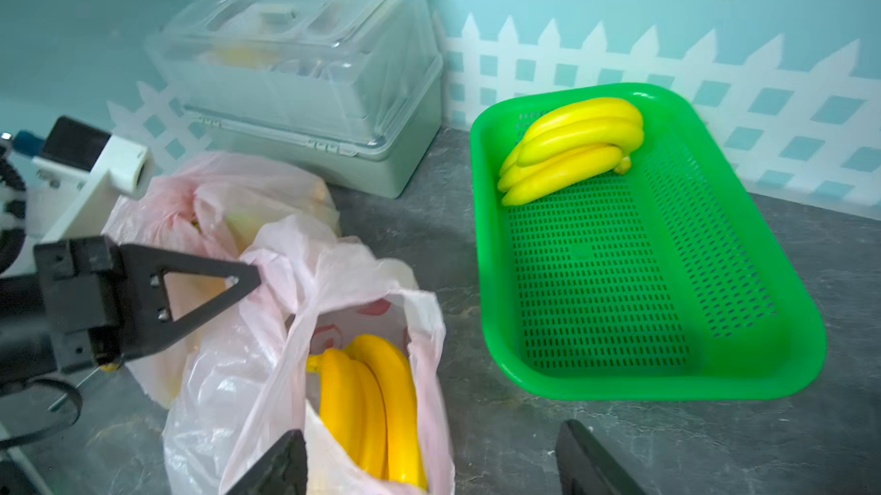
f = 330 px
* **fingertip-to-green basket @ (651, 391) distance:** 25 centimetres.
